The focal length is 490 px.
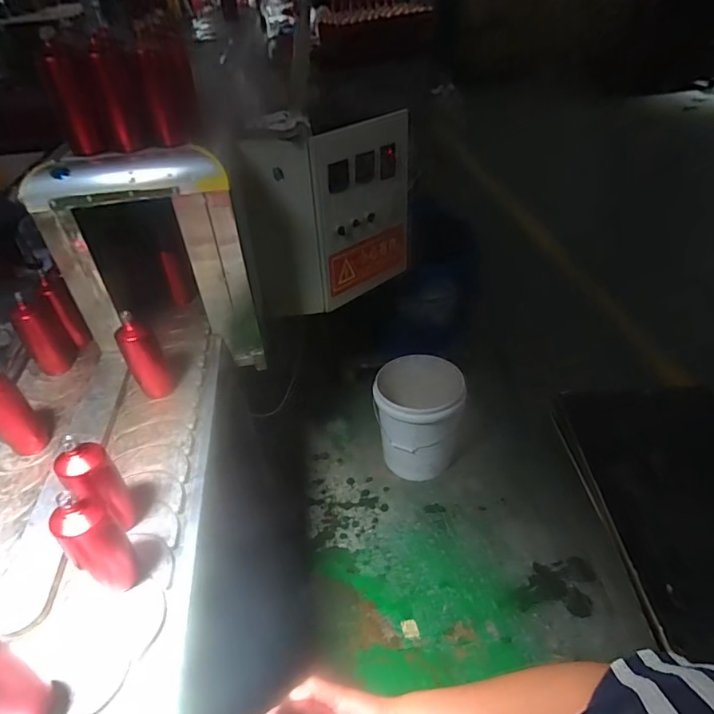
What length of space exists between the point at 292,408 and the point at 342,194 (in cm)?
72.7

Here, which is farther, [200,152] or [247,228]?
[247,228]

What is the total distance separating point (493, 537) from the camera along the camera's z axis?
1.561 metres

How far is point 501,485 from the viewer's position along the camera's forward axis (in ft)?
5.706

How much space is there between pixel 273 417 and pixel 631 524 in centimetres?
117.3

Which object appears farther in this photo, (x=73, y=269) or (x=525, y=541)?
(x=525, y=541)

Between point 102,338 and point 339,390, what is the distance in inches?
39.42

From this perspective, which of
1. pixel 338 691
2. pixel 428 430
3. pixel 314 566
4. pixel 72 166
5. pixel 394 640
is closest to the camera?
pixel 338 691

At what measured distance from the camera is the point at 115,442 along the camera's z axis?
1.052 meters

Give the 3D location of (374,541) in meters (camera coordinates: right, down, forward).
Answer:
(0.061, 0.630, 1.566)

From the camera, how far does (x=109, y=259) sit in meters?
1.414

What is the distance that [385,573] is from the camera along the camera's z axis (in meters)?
1.458

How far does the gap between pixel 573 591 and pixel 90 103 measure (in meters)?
1.725

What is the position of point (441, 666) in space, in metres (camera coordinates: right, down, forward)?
(0.239, 0.878, 1.255)

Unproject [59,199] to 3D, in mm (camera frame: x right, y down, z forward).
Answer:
(-616, -311, 1100)

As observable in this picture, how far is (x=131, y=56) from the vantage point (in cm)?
109.0

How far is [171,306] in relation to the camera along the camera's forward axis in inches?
58.44

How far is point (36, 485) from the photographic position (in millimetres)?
962

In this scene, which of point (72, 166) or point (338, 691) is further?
point (72, 166)

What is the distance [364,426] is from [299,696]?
163.9 centimetres

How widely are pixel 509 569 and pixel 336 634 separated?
58.9 centimetres

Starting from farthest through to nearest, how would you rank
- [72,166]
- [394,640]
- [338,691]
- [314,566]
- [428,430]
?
[428,430] → [314,566] → [394,640] → [72,166] → [338,691]

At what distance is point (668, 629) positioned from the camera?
1.130 meters
